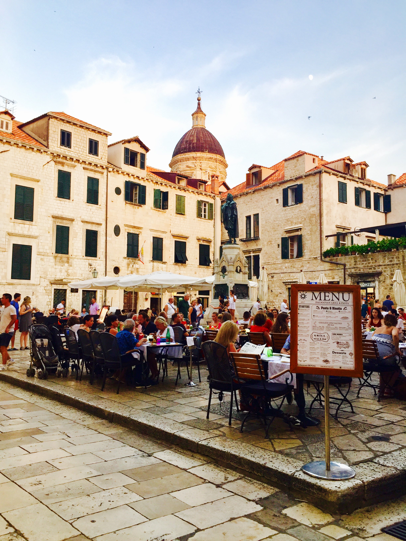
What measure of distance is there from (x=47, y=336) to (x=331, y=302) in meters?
6.72

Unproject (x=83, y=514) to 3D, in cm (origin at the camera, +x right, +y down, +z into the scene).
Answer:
(-90, 184, 336)

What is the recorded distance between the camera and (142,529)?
10.2 ft

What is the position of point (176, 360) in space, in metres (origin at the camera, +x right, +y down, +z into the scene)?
(-0.50, 1.70, 8.42)

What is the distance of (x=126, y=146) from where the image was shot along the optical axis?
93.7ft

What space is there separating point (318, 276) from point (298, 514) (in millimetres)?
25434

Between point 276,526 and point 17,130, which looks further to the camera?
point 17,130

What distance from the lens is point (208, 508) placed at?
346 centimetres

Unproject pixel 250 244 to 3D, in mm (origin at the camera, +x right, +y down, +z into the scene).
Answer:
(3580, -1936, 33375)

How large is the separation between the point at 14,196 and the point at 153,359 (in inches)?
710

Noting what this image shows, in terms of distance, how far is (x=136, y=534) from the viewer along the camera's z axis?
306cm

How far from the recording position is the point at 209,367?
19.3 ft

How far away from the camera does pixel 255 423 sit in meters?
5.64

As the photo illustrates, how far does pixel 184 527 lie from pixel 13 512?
1.31 metres

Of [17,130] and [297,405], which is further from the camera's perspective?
[17,130]

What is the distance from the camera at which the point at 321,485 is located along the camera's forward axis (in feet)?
11.7

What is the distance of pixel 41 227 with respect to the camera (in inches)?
947

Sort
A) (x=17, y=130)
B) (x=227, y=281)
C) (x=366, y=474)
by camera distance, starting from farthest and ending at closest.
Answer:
(x=17, y=130), (x=227, y=281), (x=366, y=474)

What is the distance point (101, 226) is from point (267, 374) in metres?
22.7

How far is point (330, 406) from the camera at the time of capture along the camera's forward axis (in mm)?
6320

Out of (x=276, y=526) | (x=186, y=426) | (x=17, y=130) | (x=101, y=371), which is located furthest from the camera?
(x=17, y=130)

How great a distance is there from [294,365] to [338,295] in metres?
0.74

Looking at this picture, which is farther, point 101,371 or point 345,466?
point 101,371
